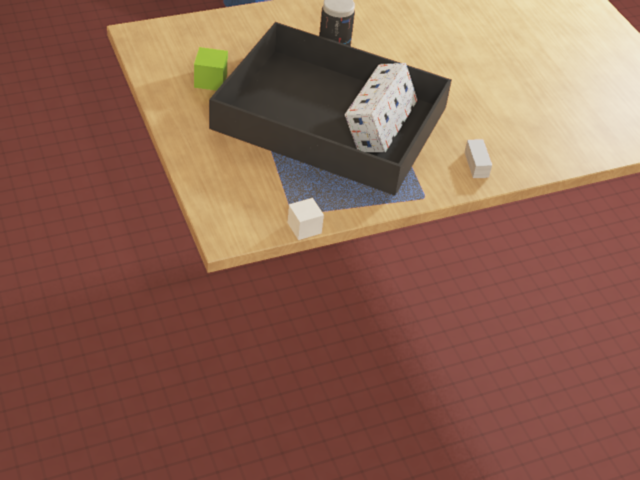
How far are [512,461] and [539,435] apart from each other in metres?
0.114

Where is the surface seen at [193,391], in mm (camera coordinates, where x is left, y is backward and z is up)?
(324, -2739, -389)

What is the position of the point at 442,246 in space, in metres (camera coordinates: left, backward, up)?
(-0.363, -3.168, -0.019)

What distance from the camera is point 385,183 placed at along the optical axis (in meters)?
2.026

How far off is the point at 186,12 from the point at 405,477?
2017mm

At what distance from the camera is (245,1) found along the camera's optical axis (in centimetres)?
367.4

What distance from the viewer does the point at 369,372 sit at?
9.271 ft

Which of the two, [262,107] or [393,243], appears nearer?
[262,107]

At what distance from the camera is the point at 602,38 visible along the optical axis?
96.70 inches

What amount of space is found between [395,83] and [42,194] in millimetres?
1460

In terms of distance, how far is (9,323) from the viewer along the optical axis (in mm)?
2842

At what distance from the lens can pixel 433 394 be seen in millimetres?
2793

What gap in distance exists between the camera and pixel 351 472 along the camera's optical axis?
2612 millimetres

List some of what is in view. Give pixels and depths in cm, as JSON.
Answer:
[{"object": "block", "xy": [210, 68], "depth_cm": 217.3}, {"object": "box", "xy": [381, 108], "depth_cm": 206.1}]

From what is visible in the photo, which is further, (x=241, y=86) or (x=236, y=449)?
(x=236, y=449)

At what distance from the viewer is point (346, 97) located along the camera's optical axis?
222.6 cm

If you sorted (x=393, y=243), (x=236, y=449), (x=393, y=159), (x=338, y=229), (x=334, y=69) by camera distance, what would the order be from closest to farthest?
1. (x=338, y=229)
2. (x=393, y=159)
3. (x=334, y=69)
4. (x=236, y=449)
5. (x=393, y=243)

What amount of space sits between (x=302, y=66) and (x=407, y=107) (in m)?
0.270
